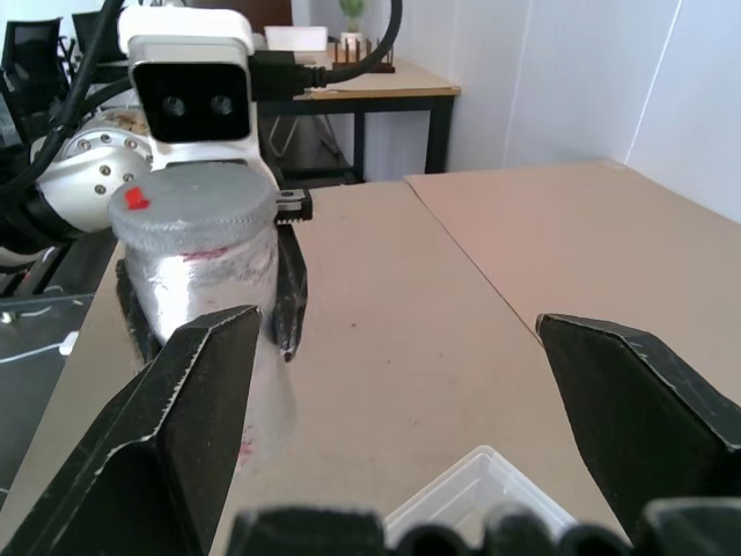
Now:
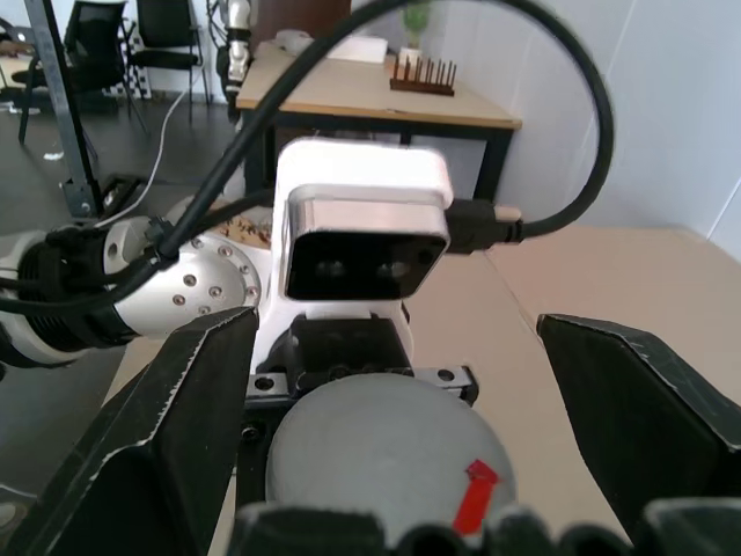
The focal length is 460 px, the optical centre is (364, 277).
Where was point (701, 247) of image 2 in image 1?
[621, 171]
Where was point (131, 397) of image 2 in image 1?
on the gripper
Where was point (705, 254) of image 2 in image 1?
[625, 176]
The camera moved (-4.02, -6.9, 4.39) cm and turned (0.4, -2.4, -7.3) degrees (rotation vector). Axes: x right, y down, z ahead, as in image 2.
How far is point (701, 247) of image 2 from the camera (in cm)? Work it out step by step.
In image 1: (621, 171)
Lens distortion: small
Corrected for the turn = (621, 171) rotated by (-0.4, 2.4, 7.3) degrees = (658, 207)
Parallax in x = 658 − 701 = -43 px
Pixels from centre = 658 − 364 = 294 px
Depth = (focal length × move right − pixels from centre × move ahead) / parallax = (460 × (-4.02) − 294 × 4.39) / (-43) = (-1849.2 − 1290.66) / (-43) = -3139.86 / (-43) = 73.0 cm
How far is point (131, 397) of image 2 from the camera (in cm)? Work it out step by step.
In image 1: it moves with the camera, so can't triangulate
Depth ≈ 6.3 cm
